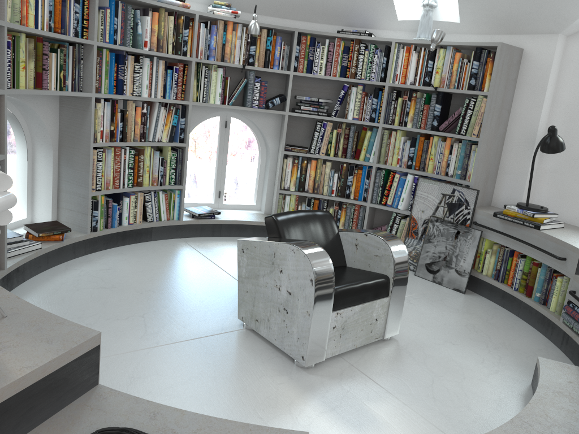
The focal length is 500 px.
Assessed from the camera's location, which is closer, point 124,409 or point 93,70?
point 124,409

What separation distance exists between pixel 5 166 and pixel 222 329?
1632mm

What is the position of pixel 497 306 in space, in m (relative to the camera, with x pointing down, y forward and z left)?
(0.84, 4.00, -1.66)

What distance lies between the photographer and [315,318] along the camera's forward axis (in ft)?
8.69

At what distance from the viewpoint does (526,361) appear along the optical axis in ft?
10.3

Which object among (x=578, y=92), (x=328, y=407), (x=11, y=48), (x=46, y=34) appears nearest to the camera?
(x=328, y=407)

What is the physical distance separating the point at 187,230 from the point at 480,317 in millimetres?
2677

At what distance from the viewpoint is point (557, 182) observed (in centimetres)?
415

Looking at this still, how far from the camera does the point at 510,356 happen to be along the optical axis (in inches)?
125

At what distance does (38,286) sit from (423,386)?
8.31ft

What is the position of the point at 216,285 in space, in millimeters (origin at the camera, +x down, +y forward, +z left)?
(624, 3738, 542)

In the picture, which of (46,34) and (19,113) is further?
(19,113)

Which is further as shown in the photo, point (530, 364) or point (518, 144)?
point (518, 144)

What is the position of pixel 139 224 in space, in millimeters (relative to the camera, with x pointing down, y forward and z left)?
(196, 4449, 1332)

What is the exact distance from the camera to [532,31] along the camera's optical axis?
4120 millimetres

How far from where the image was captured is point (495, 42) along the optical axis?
14.4ft

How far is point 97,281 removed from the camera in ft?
11.7

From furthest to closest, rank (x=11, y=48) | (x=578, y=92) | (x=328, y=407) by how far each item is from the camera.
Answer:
(x=578, y=92) → (x=11, y=48) → (x=328, y=407)

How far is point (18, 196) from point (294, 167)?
37.7ft

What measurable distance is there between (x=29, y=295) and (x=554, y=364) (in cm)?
318

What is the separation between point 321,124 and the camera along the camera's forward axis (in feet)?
16.0

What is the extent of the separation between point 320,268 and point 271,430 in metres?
1.28

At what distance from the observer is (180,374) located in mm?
2553
